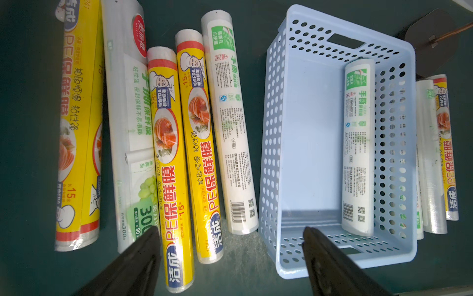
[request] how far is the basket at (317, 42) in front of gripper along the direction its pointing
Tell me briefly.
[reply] Still 256 millimetres.
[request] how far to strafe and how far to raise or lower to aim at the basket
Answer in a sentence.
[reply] Slide 140 millimetres right and 103 millimetres up.
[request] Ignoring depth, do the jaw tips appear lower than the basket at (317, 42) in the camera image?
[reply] Yes.
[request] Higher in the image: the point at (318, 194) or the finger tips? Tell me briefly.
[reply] The point at (318, 194) is higher in the image.
